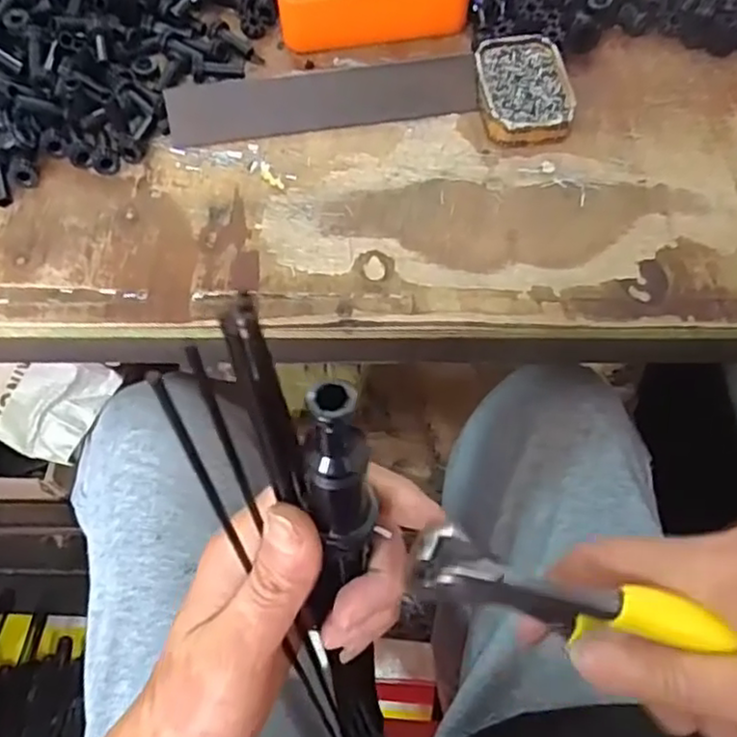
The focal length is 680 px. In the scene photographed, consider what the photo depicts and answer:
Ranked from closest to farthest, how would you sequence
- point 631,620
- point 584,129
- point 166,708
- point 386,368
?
point 631,620 → point 166,708 → point 584,129 → point 386,368

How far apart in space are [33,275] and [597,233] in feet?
1.193

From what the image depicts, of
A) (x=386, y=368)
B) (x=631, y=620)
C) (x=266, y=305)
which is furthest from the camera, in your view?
(x=386, y=368)

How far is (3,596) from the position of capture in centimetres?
104.2

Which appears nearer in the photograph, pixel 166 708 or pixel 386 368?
pixel 166 708

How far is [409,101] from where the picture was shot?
48.6cm

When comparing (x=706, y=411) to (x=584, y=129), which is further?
(x=706, y=411)

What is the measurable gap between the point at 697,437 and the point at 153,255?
107.1 cm

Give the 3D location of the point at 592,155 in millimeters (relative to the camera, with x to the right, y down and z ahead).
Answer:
(155, -147, 472)

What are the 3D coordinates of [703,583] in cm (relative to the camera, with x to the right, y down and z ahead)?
(9.7, 6.2, 19.7)

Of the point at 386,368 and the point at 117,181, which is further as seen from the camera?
the point at 386,368

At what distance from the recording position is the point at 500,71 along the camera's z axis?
487 millimetres

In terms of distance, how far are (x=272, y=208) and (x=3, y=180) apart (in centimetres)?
18.0

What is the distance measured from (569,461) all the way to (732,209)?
0.198 m

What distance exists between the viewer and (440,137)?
482 millimetres

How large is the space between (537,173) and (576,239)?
0.188 ft

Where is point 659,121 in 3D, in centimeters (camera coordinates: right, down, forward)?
(20.5, -17.5, 48.2)

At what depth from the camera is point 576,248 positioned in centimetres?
43.9

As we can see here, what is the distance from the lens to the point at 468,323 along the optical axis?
418 millimetres

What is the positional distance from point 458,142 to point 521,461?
0.230m

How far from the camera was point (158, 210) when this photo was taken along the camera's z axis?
456mm

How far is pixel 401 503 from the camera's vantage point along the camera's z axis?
22.7 cm

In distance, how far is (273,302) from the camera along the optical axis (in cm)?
42.5
